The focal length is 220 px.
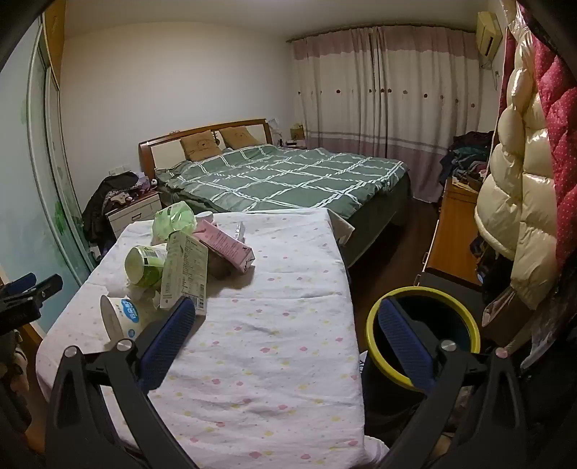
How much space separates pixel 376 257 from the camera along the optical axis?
167.0cm

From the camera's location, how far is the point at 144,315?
264 millimetres

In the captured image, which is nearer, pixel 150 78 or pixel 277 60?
pixel 150 78

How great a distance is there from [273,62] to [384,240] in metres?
3.217

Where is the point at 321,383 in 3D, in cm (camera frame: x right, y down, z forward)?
(4.2, 17.3, 21.7)

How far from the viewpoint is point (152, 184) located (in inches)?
79.35

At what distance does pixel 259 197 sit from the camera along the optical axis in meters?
1.289

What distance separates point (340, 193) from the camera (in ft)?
3.878

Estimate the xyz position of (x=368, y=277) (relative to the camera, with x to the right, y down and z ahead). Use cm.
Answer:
(58.9, 29.0, 148.3)

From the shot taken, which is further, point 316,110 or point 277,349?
point 316,110

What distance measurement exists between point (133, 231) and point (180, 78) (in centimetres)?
251.8

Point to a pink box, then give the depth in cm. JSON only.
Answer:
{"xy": [227, 249], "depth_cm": 38.3}

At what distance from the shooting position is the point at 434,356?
59mm

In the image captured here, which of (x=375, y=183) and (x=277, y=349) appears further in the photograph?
(x=375, y=183)

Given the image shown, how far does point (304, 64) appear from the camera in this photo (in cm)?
283.5

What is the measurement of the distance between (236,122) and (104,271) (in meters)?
2.875

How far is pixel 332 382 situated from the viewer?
0.712ft

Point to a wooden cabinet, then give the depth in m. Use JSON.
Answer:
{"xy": [451, 235], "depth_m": 0.786}

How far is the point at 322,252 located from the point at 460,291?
0.542 metres
